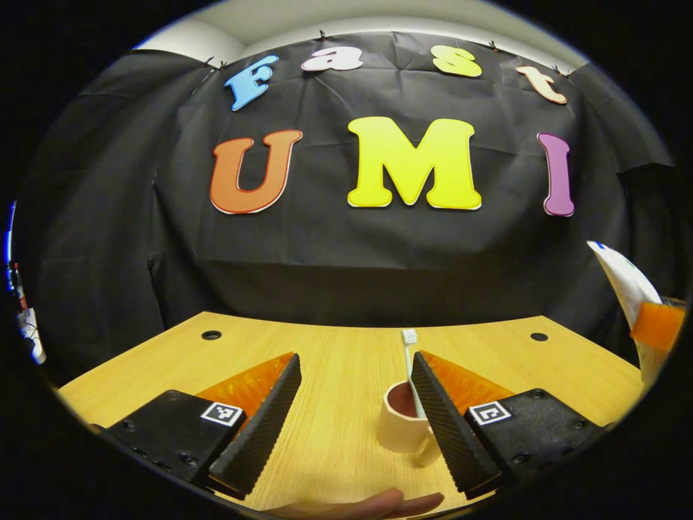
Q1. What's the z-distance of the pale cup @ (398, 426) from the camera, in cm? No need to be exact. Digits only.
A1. 17

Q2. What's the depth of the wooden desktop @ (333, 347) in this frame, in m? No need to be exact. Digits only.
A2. 0.46

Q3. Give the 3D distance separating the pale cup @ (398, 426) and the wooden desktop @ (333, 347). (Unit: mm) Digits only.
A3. 302

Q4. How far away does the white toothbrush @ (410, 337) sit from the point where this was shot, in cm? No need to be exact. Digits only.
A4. 23

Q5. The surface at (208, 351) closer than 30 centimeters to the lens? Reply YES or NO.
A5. NO

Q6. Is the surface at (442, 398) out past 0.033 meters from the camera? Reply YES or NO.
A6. YES

